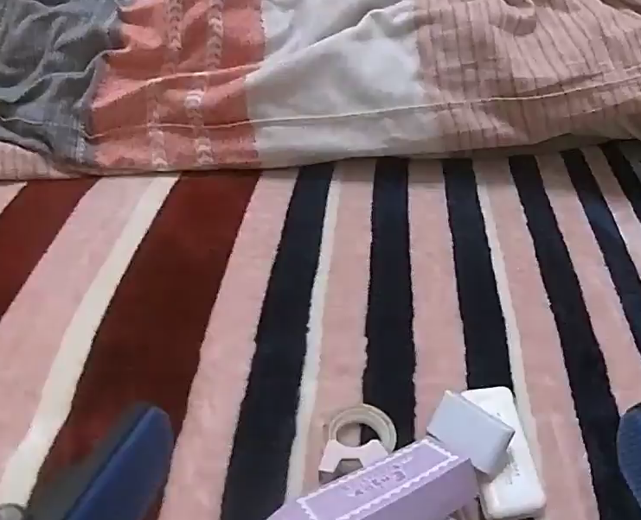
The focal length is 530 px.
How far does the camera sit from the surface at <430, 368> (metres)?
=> Somewhere near 0.331 metres.
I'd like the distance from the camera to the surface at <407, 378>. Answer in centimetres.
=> The depth is 32.5 centimetres.
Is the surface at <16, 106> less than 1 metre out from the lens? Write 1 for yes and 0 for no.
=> 1
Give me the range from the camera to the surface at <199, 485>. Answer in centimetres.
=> 26.4 centimetres, roughly.
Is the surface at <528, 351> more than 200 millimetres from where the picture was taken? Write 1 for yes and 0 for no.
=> 1
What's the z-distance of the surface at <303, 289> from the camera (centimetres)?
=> 37.9 centimetres from the camera.
